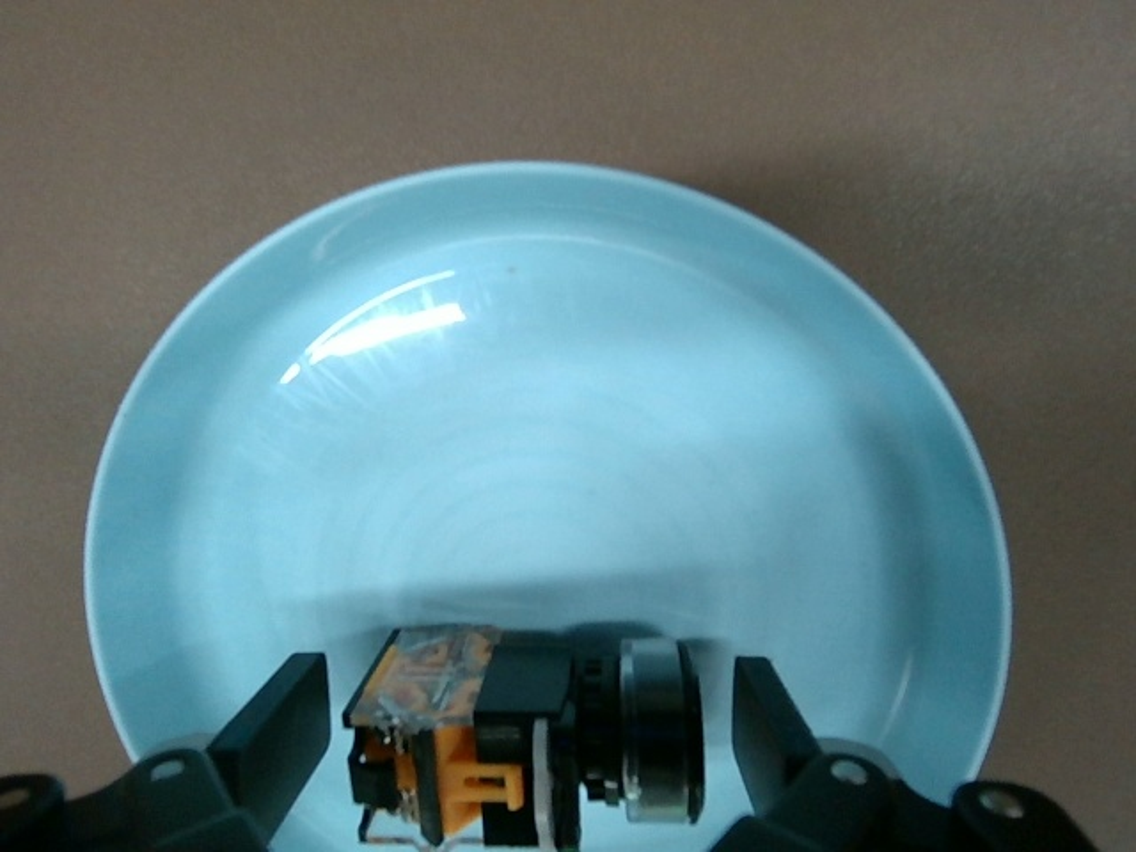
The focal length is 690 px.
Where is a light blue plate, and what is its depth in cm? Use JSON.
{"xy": [529, 394], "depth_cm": 14.0}
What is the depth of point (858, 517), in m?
0.14
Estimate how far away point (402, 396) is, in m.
0.14
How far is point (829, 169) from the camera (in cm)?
13.6
